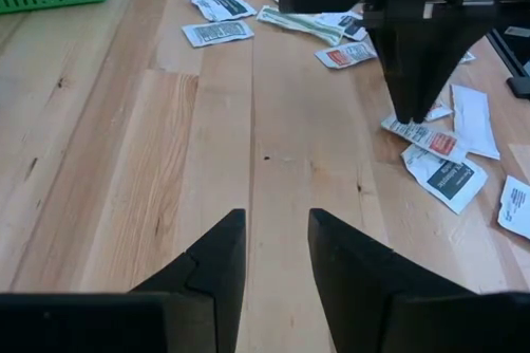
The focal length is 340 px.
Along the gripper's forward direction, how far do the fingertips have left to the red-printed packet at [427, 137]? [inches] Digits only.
6.8
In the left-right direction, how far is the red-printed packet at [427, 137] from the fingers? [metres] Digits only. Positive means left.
-0.135
